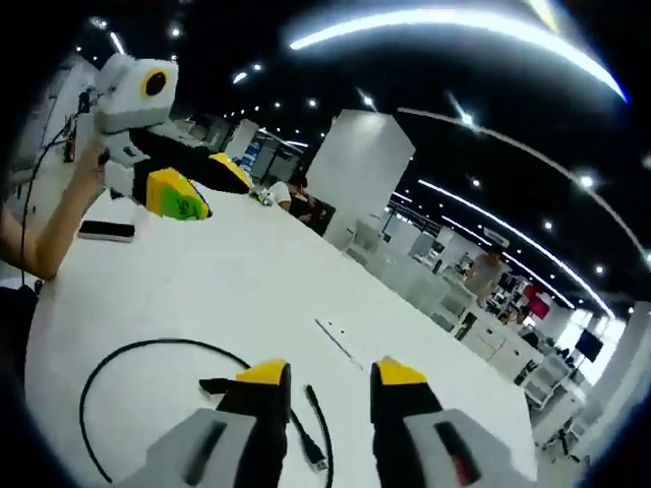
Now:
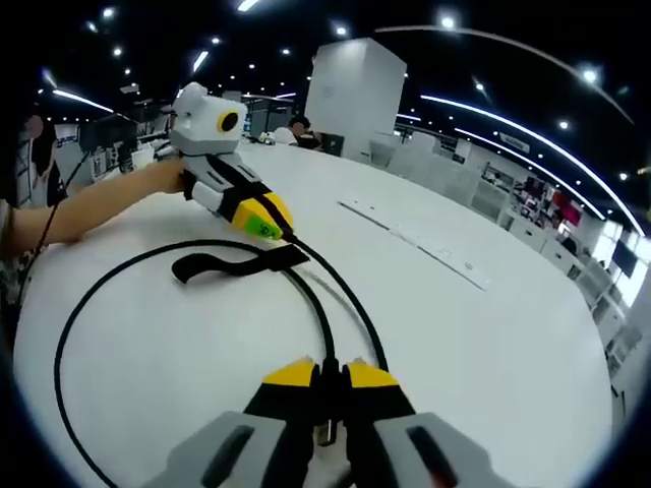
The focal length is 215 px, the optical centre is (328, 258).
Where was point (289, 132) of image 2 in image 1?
[286, 189]
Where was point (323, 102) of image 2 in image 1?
[328, 168]
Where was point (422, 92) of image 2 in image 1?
[421, 177]
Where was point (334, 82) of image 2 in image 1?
[343, 151]
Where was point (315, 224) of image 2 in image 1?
[296, 344]
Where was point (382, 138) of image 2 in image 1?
[371, 220]
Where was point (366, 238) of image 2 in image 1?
[331, 363]
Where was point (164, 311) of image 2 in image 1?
[195, 407]
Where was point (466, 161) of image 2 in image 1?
[445, 249]
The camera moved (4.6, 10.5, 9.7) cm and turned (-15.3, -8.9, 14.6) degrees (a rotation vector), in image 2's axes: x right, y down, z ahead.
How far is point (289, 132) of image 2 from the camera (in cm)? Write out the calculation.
Same point in image 1: (286, 189)
Lens distortion: too large to triangulate
Estimated depth ~ 207.1 cm
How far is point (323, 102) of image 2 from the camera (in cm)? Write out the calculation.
Same point in image 1: (328, 168)
Lens distortion: too large to triangulate
Estimated depth ~ 251.4 cm
